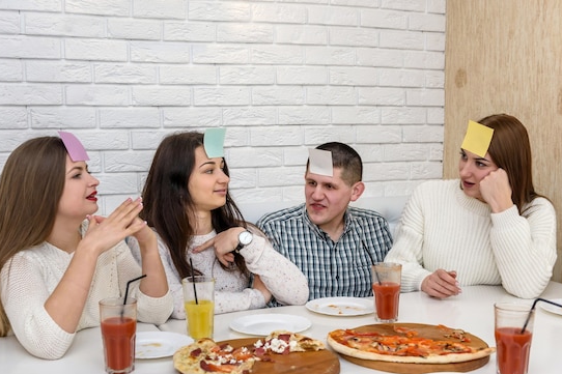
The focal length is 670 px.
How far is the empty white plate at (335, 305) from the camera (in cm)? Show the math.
Edge pixels: (305, 306), (374, 306)
Physical span ~ 20.6 cm
Apparent span = 374 - 305 = 69 px
Depth = focal length * physical span / apparent span = 670 * 20.6 / 69 = 200.0 cm
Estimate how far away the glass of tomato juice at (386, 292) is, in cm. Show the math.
Edge pixels: (386, 262), (384, 322)
Physical span ~ 16.1 cm
Apparent span = sqrt((386 - 384)**2 + (322 - 262)**2) = 60 px
Depth = focal length * physical span / apparent span = 670 * 16.1 / 60 = 179.8 cm
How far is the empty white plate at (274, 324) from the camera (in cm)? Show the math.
Edge pixels: (229, 325), (311, 325)
Physical span ~ 22.1 cm
Apparent span = 311 - 229 = 82 px
Depth = focal length * physical span / apparent span = 670 * 22.1 / 82 = 180.6 cm
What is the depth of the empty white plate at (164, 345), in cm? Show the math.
Edge pixels: (135, 343), (192, 342)
Physical span ~ 13.9 cm
Apparent span = sqrt((192 - 135)**2 + (343 - 342)**2) = 57 px
Depth = focal length * physical span / apparent span = 670 * 13.9 / 57 = 163.4 cm
